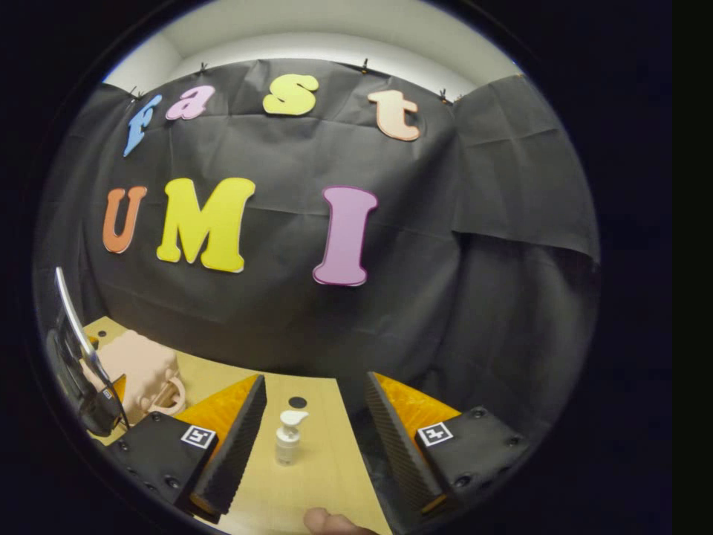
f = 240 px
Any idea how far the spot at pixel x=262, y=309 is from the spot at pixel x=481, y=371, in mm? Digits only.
787
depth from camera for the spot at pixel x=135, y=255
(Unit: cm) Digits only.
62.7
